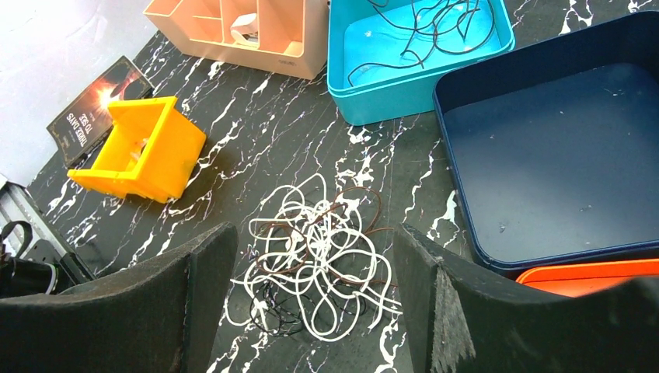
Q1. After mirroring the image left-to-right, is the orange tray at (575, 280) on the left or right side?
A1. left

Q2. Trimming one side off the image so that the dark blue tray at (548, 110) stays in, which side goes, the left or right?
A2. left

